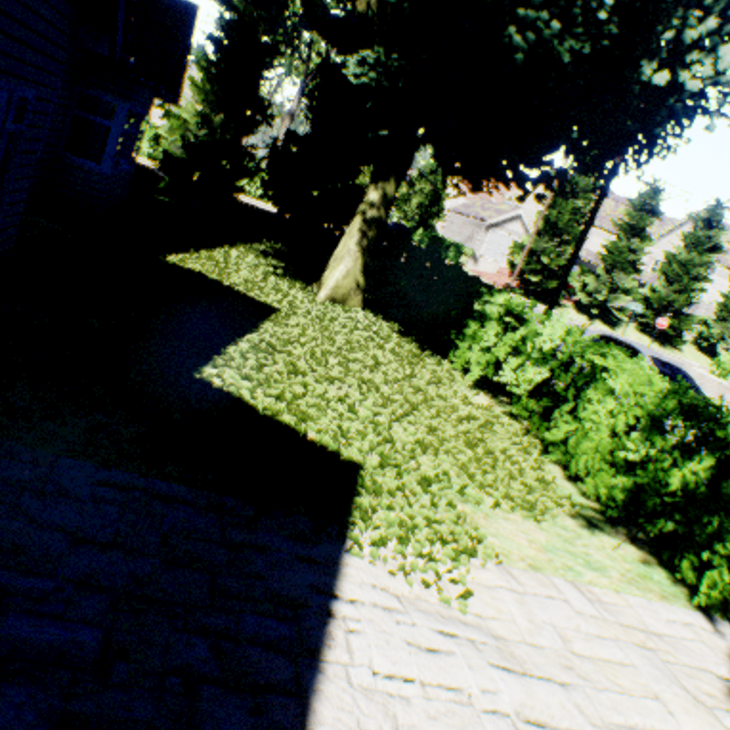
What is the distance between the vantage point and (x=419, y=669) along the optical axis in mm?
3866

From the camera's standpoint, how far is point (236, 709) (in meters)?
3.06

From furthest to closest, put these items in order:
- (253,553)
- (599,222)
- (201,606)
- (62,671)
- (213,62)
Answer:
(599,222)
(213,62)
(253,553)
(201,606)
(62,671)

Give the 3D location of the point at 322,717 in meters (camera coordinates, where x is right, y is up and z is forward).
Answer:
(-0.23, -1.76, 3.24)

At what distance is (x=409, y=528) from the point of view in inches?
213

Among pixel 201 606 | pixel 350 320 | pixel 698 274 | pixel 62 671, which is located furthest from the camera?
pixel 698 274

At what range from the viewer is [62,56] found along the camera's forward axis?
713 cm

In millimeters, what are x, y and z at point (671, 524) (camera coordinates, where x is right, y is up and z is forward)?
(3075, -1573, 6535)

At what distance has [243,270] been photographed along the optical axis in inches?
534

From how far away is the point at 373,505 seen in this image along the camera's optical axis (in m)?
5.45

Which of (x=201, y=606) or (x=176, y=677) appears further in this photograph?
(x=201, y=606)

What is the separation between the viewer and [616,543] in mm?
7056

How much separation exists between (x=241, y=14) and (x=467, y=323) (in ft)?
41.9

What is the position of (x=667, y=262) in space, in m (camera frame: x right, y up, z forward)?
(23.07, 8.03, 47.70)

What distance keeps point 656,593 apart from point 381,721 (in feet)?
13.0

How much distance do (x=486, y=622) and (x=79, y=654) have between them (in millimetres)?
2806

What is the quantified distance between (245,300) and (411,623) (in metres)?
7.48

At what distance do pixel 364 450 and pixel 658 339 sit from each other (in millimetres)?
47762

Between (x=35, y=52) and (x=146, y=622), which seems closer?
(x=146, y=622)

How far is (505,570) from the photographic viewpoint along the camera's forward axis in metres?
5.46

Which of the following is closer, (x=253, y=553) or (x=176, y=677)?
(x=176, y=677)

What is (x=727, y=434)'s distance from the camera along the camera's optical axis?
6.23 m

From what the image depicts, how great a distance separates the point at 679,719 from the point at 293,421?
392 cm
